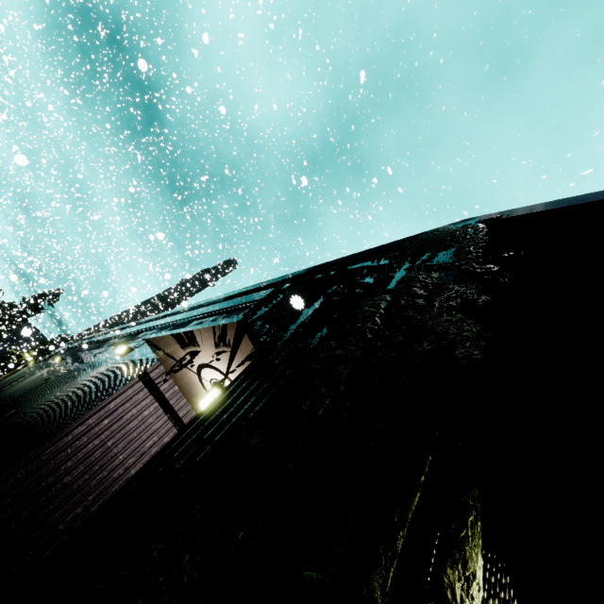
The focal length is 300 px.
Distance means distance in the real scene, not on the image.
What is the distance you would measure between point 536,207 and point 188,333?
15.7 feet

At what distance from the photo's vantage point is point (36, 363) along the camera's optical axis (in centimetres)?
1988

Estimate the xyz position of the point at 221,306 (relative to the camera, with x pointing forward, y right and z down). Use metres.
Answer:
(7.88, -2.11, 0.11)

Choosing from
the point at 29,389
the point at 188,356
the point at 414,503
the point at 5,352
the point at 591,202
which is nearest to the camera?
the point at 414,503

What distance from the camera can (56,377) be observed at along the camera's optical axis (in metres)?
9.90

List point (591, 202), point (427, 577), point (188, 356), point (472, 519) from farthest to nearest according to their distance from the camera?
point (188, 356)
point (591, 202)
point (472, 519)
point (427, 577)

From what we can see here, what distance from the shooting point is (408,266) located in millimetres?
3529

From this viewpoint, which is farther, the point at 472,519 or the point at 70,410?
the point at 70,410

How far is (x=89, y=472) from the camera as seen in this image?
472 cm

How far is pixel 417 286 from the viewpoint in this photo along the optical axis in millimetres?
2605

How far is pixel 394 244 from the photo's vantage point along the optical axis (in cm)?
494

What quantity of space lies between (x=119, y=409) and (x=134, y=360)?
1758 millimetres

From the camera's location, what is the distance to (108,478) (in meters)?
4.88

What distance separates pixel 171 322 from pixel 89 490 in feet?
17.9

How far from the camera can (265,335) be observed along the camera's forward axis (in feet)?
13.5

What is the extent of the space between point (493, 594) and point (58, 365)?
15.9m

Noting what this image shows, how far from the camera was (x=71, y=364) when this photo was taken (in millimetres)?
11172

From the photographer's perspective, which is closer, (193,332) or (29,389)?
(193,332)

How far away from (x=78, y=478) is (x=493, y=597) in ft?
18.0

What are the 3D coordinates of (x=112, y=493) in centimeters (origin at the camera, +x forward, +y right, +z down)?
(490, -307, 310)

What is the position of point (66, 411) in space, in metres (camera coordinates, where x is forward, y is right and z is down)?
(5.52, -4.30, 1.99)

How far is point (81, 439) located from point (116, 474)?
0.83 m

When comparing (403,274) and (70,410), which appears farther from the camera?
(70,410)
